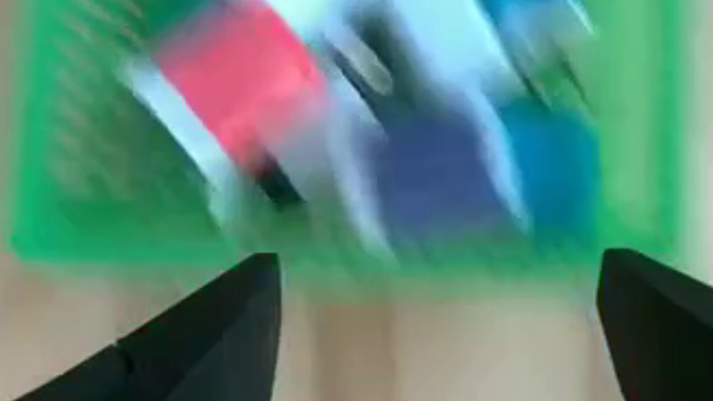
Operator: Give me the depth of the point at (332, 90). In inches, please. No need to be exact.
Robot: 7 in
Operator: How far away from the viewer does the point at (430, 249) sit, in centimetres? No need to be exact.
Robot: 16 cm
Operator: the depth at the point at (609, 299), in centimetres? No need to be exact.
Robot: 10 cm
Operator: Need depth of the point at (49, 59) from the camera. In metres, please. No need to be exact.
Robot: 0.16 m
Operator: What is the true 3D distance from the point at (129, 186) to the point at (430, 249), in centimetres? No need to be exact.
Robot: 9 cm
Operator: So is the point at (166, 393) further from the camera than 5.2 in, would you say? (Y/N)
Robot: N
